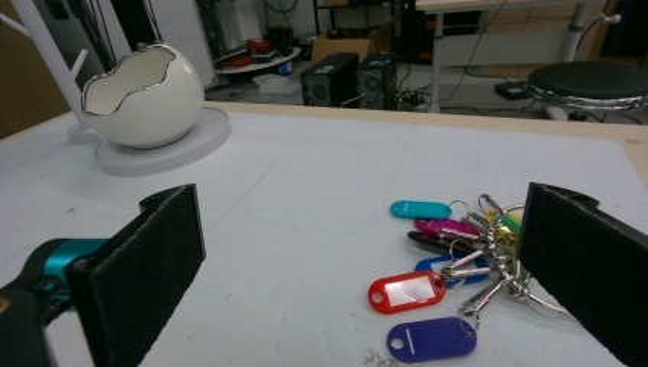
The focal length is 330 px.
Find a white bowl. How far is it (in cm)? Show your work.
Location: (142, 101)
Edges: (93, 126), (196, 75)
Apparent span = √((196 − 93)² + (126 − 75)²) = 115 px
Actual span ≈ 12.2 cm
Depth = focal length × actual span / apparent span = 330 × 12.2 / 115 = 35.0 cm
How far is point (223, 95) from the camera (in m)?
2.576
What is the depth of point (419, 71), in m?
2.327
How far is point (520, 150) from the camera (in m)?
0.325
